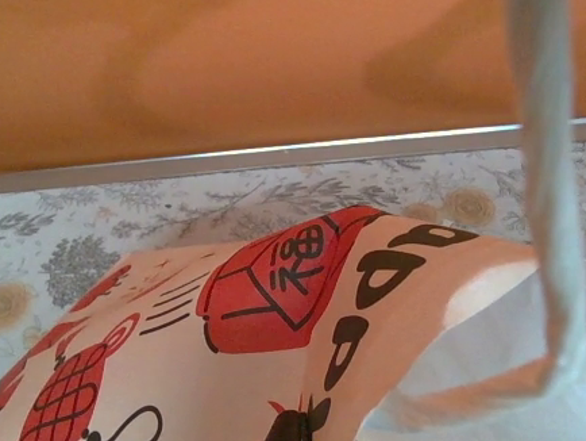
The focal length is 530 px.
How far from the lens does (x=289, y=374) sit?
14.6 centimetres

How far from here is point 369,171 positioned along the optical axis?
0.441 meters

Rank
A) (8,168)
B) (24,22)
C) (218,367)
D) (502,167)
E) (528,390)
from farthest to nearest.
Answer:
(8,168) > (502,167) > (24,22) > (218,367) > (528,390)

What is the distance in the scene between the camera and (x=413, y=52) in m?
0.430

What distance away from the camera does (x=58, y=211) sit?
0.432 m

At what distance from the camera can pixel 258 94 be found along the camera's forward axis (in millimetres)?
448

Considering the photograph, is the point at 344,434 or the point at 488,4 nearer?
the point at 344,434

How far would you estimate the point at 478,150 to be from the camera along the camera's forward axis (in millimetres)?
454

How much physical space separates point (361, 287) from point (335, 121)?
1.194 ft

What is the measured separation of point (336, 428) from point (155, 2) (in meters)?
0.371

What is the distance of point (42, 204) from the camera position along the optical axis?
1.433 feet

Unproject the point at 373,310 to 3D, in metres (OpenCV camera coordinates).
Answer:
(0.018, 0.020, 0.115)

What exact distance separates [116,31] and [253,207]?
0.164 meters

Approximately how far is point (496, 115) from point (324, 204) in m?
0.190

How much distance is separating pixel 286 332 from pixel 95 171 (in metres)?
0.364

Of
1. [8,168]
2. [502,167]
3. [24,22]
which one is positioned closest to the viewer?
[24,22]

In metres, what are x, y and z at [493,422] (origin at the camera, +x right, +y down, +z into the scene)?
(0.056, 0.056, 0.142)

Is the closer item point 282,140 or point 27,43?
point 27,43

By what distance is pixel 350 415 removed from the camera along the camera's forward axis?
0.274 feet

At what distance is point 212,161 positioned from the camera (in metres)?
0.465

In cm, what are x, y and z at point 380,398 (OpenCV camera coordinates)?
(1.5, 3.0, 8.6)

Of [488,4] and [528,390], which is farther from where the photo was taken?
[488,4]

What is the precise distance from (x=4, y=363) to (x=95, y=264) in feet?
0.298
